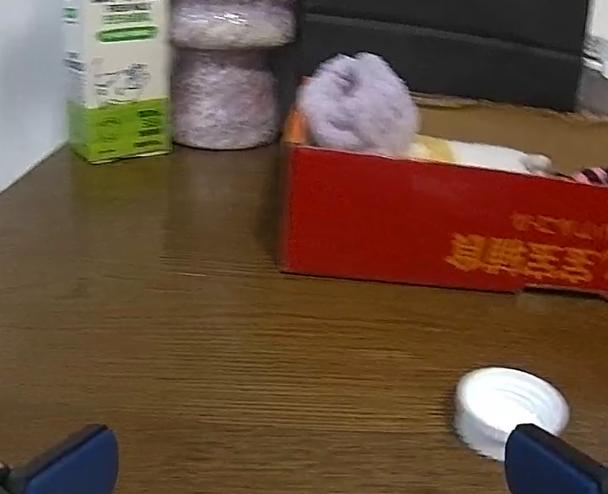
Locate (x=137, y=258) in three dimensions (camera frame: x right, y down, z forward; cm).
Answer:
(-9.3, 0.6, 33.3)

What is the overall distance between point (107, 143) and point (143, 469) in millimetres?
350

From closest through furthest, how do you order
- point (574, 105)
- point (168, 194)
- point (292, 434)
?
point (292, 434) → point (168, 194) → point (574, 105)

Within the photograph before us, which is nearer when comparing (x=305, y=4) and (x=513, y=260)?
(x=513, y=260)

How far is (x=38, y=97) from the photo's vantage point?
2.064 feet

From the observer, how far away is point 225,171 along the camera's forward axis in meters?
0.483

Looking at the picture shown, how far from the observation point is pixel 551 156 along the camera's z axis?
51.1cm

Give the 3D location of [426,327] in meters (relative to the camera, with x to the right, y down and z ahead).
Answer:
(0.059, 0.039, 0.287)

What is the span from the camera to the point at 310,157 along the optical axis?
0.965 ft

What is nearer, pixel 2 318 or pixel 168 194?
pixel 2 318

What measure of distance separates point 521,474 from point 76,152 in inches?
18.89

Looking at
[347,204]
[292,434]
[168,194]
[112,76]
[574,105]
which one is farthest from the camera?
[574,105]

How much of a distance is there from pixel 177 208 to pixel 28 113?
0.354m

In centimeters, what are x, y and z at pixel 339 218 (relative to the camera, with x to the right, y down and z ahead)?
(1.8, -1.4, 30.8)

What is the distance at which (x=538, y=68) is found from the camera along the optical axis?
0.493 metres

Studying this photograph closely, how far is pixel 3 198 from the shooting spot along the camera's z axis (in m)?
0.404

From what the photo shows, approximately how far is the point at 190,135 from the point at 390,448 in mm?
390

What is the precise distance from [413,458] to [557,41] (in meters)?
0.423

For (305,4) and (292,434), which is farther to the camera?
(305,4)

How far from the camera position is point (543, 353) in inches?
10.69

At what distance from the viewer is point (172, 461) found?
194 millimetres

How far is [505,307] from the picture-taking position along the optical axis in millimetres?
309

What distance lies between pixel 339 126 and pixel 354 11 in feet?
0.685
